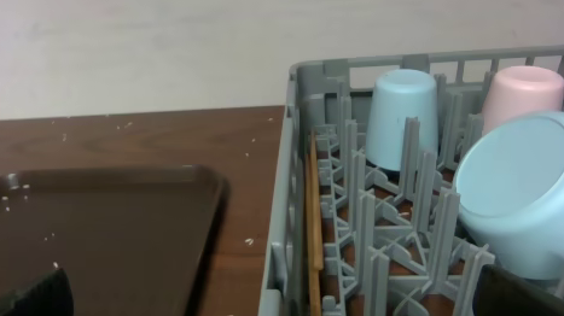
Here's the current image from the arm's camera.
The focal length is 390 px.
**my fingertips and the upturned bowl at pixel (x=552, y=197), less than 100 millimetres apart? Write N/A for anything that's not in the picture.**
no

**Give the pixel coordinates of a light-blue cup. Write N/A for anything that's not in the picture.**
(x=402, y=117)

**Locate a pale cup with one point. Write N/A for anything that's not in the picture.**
(x=524, y=93)

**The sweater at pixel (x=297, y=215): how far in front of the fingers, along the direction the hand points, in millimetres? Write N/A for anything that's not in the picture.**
N/A

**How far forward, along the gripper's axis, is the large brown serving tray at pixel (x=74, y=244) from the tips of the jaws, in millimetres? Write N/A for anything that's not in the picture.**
Close to 230 millimetres.

